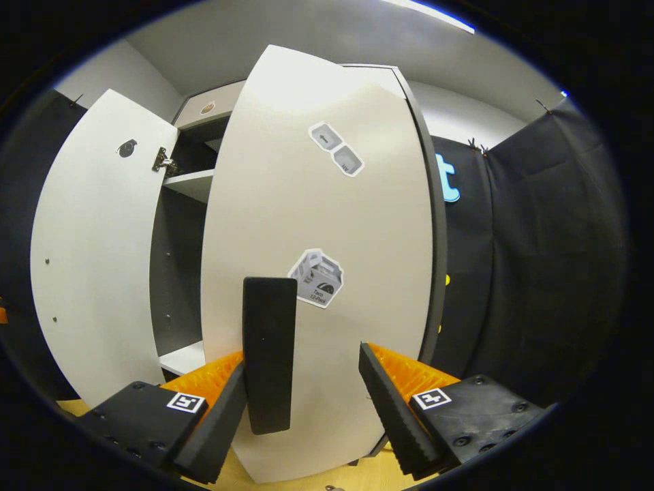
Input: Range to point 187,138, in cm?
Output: 40.4 centimetres or so.
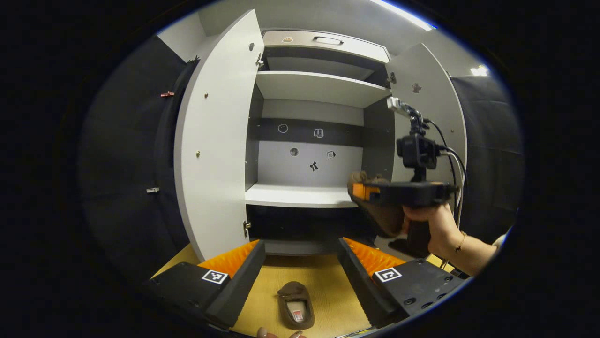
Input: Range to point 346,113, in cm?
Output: 66.4 centimetres or so.
